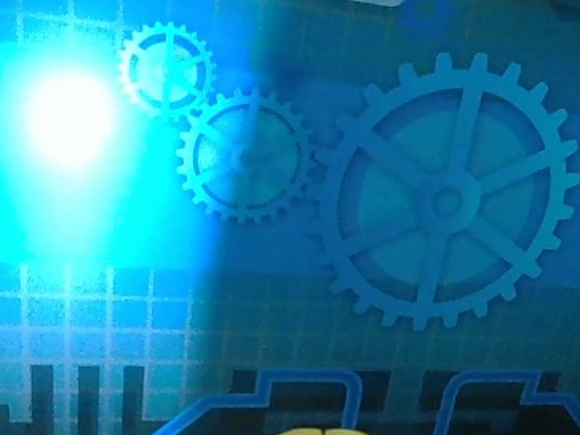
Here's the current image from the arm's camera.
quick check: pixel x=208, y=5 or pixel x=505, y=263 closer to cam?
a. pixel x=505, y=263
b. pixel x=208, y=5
b
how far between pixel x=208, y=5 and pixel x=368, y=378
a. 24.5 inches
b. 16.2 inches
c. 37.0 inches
b
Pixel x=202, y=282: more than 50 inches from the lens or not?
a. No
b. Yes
a
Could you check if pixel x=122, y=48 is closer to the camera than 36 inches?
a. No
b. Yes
b
